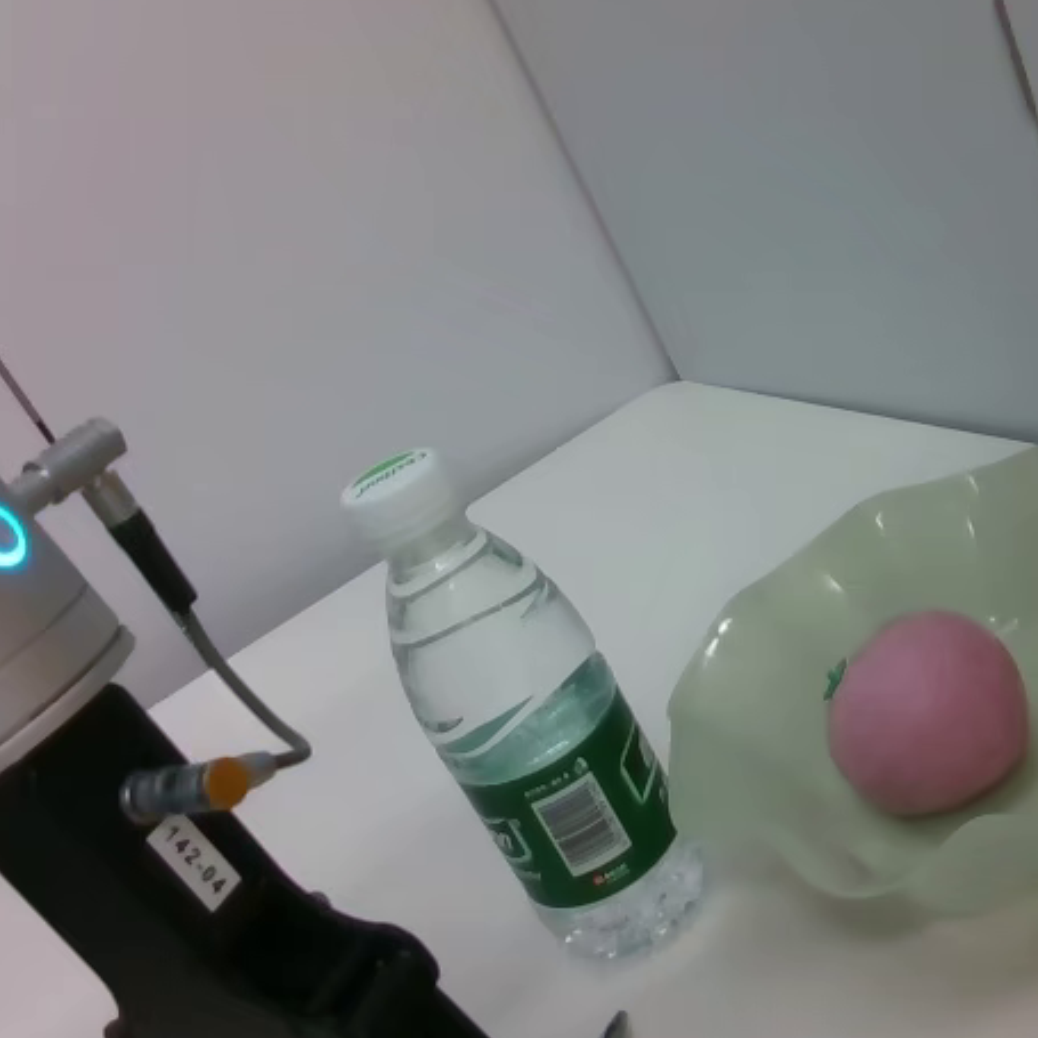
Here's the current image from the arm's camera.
The bottle — how wide is it in reality, in mm? Answer: ~58 mm
How much length does the bottle have, in mm? Answer: ~181 mm
110 mm wide hole, the peach pass or not Answer: Yes
Depth-wise, the fruit plate or the bottle: which comes first? Answer: The bottle
